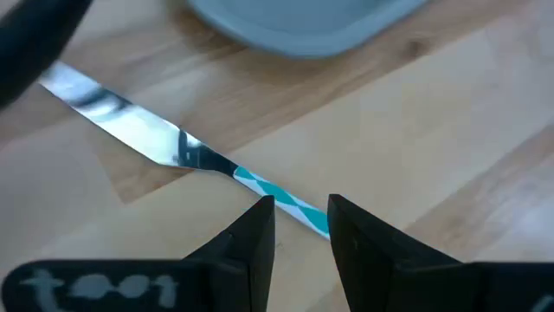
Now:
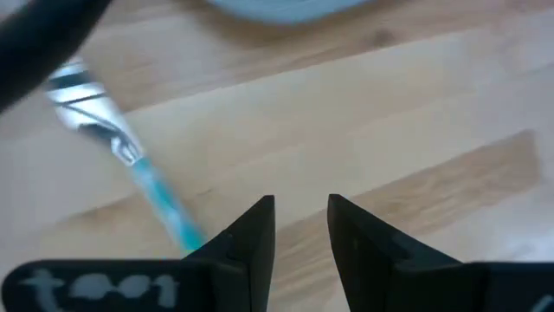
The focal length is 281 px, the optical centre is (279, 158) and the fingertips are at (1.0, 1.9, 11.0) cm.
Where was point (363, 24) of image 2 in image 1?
[394, 37]
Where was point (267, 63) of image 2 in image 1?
[309, 98]
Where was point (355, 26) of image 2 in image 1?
[387, 40]
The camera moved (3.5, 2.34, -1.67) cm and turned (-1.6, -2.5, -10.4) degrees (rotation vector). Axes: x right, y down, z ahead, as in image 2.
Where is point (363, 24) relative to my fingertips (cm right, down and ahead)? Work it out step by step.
Match in image 1: (394, 37)
Lens distortion: small
Corrected for the turn = (394, 37) rotated by (1.6, 2.5, 10.4) degrees = (431, 50)
Parallax in x = 431 - 363 = 68 px
Pixels from centre = 431 - 279 = 152 px
Depth = (focal length * move right - pixels from centre * move ahead) / parallax = (281 * 3.5 - 152 * (-1.67)) / 68 = (983.5 - (-253.84)) / 68 = 1237.34 / 68 = 18.2 cm
Right of the camera = (x - centre x) * depth / focal length = (363 - 279) * 18.2 / 281 = 5.4 cm
Down from the camera = (y - centre y) * depth / focal length = (24 - 158) * 18.2 / 281 = -8.7 cm
Offset = (right, down, depth) - fingertips = (5.4, -8.7, 18.2) - (1.0, 1.9, 11.0) = (4.4, -10.6, 7.2) cm
Between the fingers? no
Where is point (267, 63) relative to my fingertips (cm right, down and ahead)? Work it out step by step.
Match in image 1: (309, 98)
Lens distortion: small
Corrected for the turn = (309, 98) rotated by (1.6, 2.5, 10.4) degrees = (333, 97)
Parallax in x = 333 - 267 = 66 px
Pixels from centre = 333 - 279 = 54 px
Depth = (focal length * move right - pixels from centre * move ahead) / parallax = (281 * 3.5 - 54 * (-1.67)) / 66 = (983.5 - (-90.18)) / 66 = 1073.68 / 66 = 16.3 cm
Right of the camera = (x - centre x) * depth / focal length = (267 - 279) * 16.3 / 281 = -0.7 cm
Down from the camera = (y - centre y) * depth / focal length = (63 - 158) * 16.3 / 281 = -5.5 cm
Offset = (right, down, depth) - fingertips = (-0.7, -5.5, 16.3) - (1.0, 1.9, 11.0) = (-1.7, -7.4, 5.3) cm
Between the fingers? no
